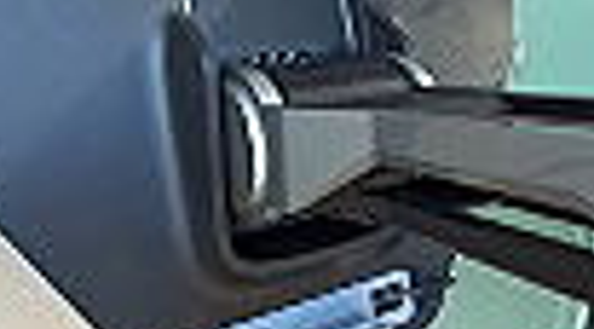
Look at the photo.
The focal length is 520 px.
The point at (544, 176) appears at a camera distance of 216 mm.
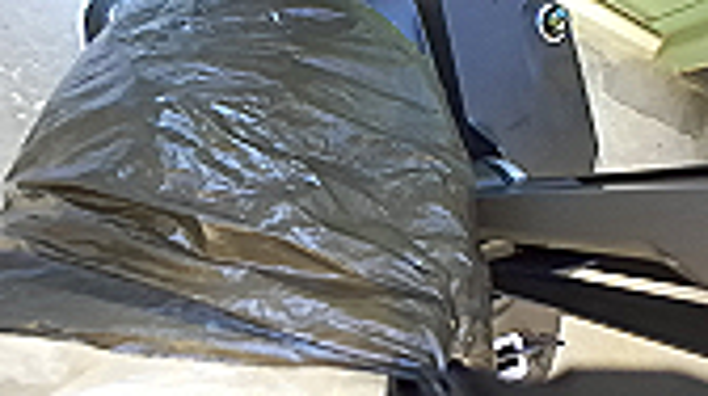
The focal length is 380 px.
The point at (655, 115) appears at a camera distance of 1073 mm.
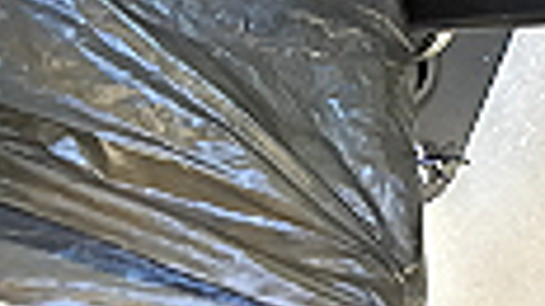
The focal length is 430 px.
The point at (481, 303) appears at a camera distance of 1140 mm.
